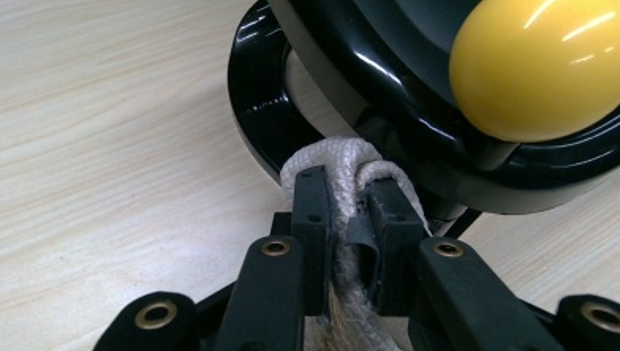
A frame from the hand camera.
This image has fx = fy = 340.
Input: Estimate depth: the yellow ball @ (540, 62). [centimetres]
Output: ~7.9 cm
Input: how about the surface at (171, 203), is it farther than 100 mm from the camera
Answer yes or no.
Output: Yes
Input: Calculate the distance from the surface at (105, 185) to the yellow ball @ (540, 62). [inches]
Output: ~8.6 in
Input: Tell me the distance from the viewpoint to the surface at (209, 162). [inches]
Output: ~8.4 in
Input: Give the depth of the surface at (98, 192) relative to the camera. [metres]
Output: ~0.201 m
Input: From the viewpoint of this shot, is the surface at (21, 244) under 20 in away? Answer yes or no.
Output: Yes
